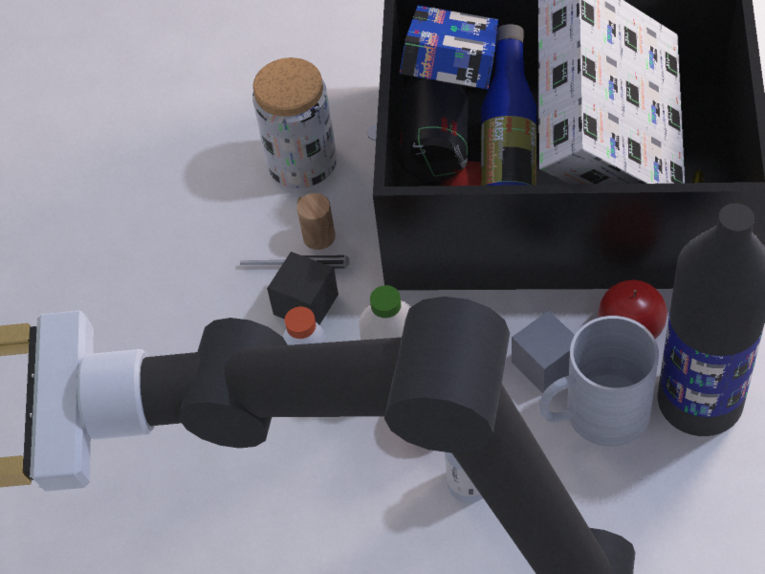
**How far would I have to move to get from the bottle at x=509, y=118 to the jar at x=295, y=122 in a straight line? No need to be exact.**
~0.2m

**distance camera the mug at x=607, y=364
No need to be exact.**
~1.5m

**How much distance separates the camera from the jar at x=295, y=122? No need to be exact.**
~1.6m

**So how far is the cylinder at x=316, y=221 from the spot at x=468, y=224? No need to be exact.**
~0.2m

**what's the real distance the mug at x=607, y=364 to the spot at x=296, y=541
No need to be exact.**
~0.4m

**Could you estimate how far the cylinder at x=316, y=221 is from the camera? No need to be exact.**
~1.6m

